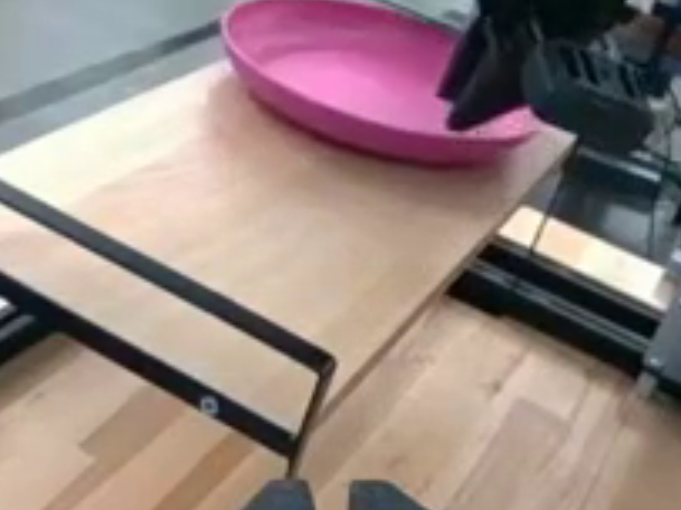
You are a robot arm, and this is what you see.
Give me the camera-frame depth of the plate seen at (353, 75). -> 67.2 centimetres
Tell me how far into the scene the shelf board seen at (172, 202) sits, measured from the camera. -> 49.6 centimetres
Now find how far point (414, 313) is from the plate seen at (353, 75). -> 23.9 centimetres
